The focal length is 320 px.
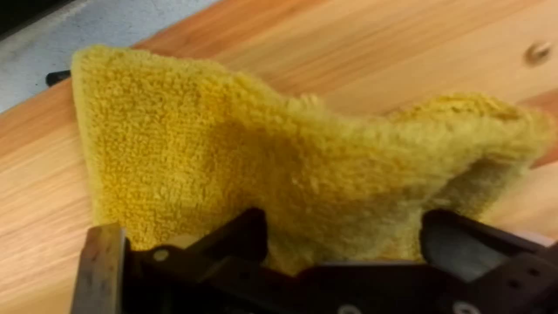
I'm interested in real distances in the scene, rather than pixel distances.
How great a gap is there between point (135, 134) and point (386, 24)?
0.103 meters

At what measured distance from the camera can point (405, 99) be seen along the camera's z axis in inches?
4.66

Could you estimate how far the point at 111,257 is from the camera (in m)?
0.089

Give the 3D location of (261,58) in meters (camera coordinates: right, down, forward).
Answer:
(-0.006, -0.037, 0.119)

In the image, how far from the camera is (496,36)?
0.358 feet

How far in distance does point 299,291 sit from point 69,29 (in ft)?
2.672

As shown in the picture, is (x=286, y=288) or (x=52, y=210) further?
(x=52, y=210)

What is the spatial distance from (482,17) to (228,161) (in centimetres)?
10.4

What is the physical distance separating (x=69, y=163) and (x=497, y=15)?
6.89 inches

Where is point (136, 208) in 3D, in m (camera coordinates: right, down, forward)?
(-0.060, 0.021, 0.135)

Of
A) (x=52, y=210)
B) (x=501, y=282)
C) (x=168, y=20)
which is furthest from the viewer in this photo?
(x=168, y=20)

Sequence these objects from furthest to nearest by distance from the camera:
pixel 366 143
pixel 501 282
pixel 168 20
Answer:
pixel 168 20 > pixel 366 143 > pixel 501 282

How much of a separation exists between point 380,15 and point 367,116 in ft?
0.116

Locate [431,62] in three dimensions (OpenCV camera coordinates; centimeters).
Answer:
(5.4, -3.4, 11.3)

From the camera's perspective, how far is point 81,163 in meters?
0.138

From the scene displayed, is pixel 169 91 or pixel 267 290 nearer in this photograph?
pixel 267 290

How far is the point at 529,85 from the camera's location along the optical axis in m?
0.113

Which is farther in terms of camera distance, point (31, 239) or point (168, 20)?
point (168, 20)

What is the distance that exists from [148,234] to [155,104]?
0.056m

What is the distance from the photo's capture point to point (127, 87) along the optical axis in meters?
0.121

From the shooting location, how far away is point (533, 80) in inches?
4.42

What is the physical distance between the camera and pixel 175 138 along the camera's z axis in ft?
0.417

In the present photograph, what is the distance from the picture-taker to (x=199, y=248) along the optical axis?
0.332 ft
